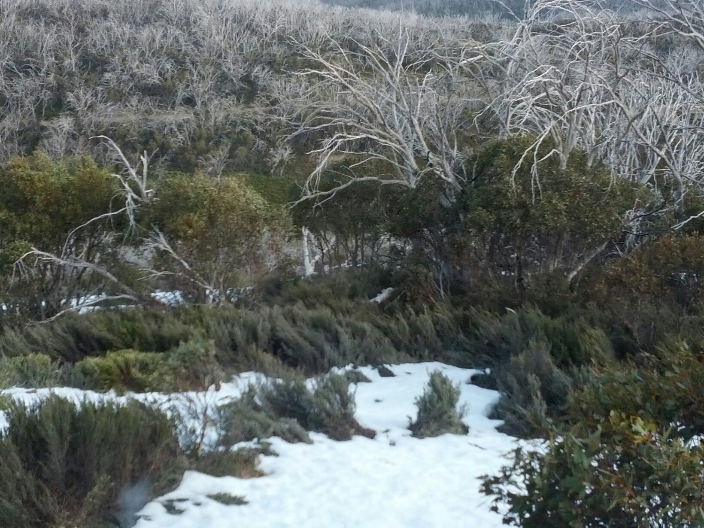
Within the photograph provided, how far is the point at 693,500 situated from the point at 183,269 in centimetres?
966

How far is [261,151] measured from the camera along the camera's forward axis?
27.4 meters

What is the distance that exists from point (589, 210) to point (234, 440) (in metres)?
5.92

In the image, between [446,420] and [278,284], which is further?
[278,284]

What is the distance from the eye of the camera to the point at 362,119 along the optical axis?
12.4 metres

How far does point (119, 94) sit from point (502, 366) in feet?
83.4

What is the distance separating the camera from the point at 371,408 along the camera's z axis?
24.4ft

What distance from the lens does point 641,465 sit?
10.3 ft

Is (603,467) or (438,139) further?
(438,139)

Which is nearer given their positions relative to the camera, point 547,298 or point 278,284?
point 547,298

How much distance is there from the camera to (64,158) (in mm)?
16076

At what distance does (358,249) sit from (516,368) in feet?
21.1

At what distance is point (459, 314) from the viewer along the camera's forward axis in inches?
391

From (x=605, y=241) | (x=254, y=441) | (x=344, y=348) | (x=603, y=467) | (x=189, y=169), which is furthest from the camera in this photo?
(x=189, y=169)

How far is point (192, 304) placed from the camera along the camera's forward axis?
38.5ft

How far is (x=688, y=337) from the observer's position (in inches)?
290

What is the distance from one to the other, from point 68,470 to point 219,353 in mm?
3855

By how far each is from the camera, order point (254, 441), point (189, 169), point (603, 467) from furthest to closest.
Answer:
point (189, 169) > point (254, 441) > point (603, 467)

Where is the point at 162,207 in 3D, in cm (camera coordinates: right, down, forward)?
(-262, -78, 1215)

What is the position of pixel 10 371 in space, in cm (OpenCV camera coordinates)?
(-329, 104, 840)

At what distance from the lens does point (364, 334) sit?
31.2 ft

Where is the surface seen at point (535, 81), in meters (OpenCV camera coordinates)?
(2.02, -2.01, 9.89)

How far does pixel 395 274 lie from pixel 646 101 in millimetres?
3900
